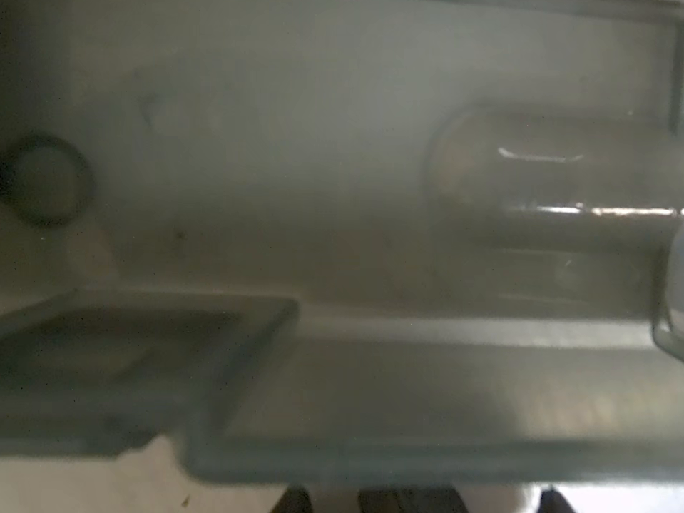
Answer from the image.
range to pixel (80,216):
98 millimetres
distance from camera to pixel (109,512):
106 millimetres
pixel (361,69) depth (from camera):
90 millimetres
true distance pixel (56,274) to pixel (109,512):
45 millimetres
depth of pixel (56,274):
99 millimetres
